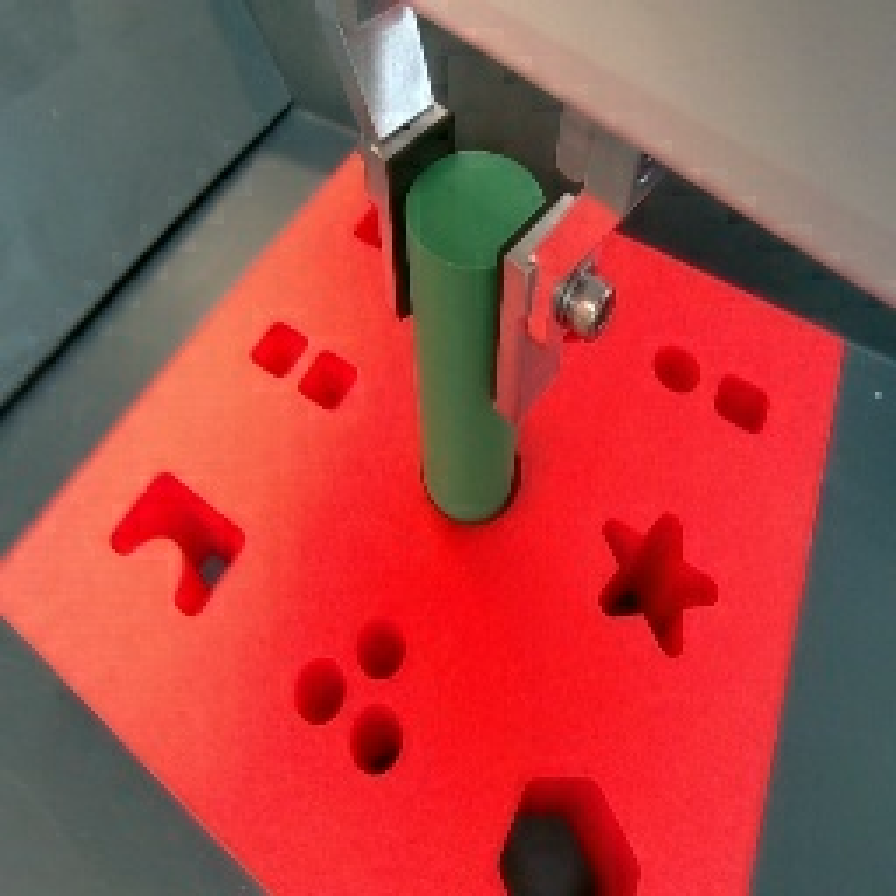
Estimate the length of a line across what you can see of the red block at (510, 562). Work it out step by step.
Physical span ~ 24.5 cm
Edge pixels: (70, 482), (796, 614)
Span in the image = sqrt((796 - 70)**2 + (614 - 482)**2) = 738 px
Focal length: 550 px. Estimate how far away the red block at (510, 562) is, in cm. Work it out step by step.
Depth = focal length * physical span / span in the image = 550 * 24.5 / 738 = 18.3 cm
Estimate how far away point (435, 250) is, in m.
0.118
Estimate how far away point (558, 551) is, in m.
0.179
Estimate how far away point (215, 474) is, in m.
0.193
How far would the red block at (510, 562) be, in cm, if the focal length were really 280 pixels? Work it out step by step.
Depth = focal length * physical span / span in the image = 280 * 24.5 / 738 = 9.3 cm
